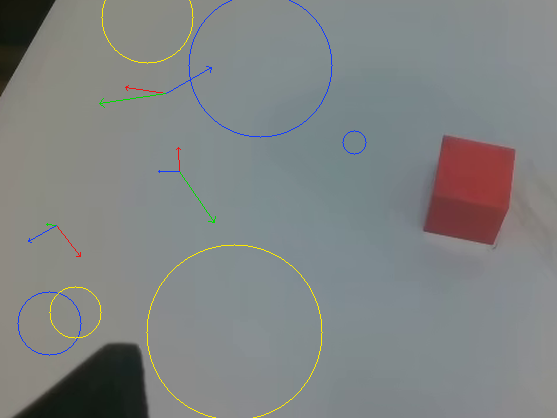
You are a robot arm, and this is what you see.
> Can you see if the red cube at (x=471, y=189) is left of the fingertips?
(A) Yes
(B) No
(B)
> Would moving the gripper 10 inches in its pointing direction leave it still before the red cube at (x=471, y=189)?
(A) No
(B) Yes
(A)
